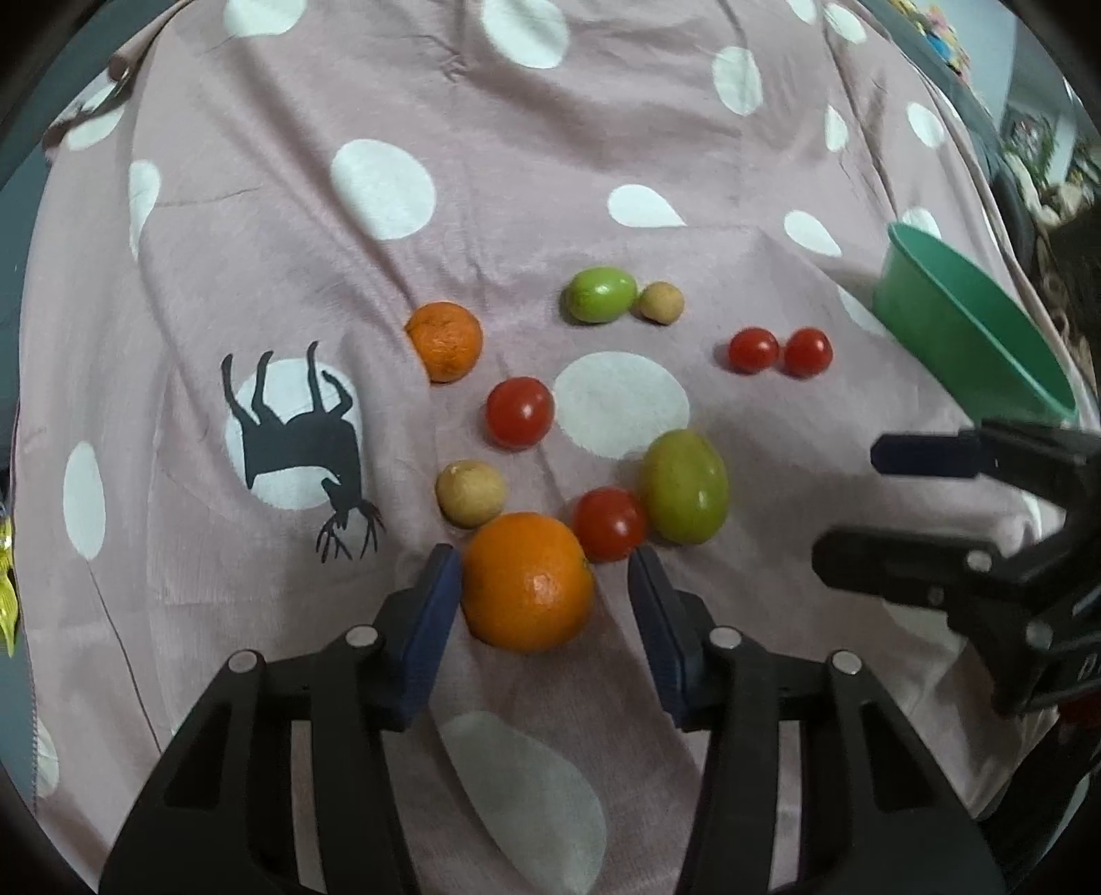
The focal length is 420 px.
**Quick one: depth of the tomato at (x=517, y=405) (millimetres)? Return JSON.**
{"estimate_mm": 176}

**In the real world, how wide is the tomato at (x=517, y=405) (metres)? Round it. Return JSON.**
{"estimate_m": 0.03}

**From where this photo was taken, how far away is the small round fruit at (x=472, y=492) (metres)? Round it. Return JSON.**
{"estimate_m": 0.16}

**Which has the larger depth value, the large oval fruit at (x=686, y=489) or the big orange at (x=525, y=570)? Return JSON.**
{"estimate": "large oval fruit"}

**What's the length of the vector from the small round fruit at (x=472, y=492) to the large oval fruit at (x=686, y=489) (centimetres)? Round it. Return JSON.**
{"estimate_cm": 8}

